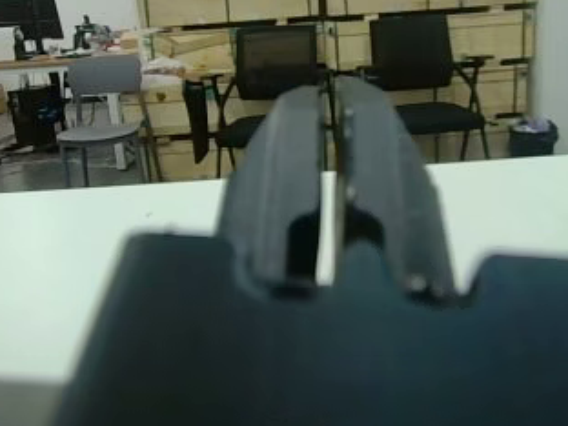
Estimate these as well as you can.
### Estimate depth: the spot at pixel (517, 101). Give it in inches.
Around 102.8 in

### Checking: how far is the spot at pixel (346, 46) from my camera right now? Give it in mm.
Around 2599 mm

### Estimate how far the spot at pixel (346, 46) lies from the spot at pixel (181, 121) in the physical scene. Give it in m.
Around 0.902 m

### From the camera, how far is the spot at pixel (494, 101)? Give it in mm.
Around 2622 mm

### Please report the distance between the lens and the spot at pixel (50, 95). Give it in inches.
Around 135.1 in

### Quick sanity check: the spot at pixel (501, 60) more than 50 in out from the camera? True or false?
True

